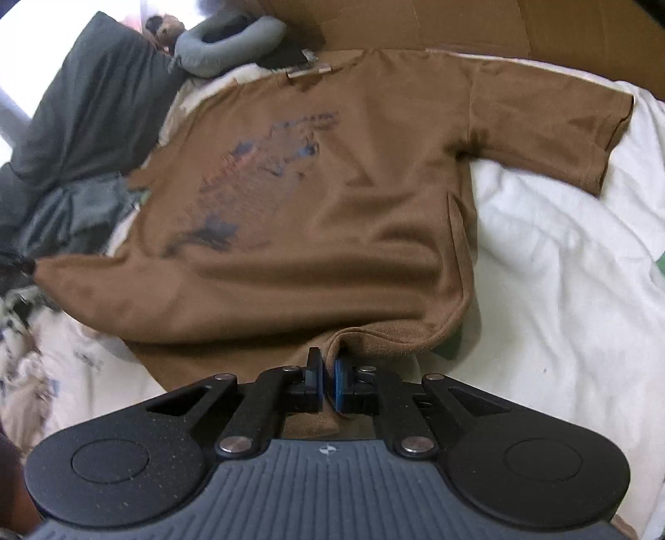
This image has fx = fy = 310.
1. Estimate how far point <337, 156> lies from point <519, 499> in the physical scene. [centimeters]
About 30.9 cm, straight-line.
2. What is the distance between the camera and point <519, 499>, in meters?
Maybe 0.035 m.
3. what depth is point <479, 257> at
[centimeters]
The depth is 19.3 cm.
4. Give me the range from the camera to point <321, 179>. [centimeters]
28.7 cm.
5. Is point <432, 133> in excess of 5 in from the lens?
Yes
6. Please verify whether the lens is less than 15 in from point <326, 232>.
Yes
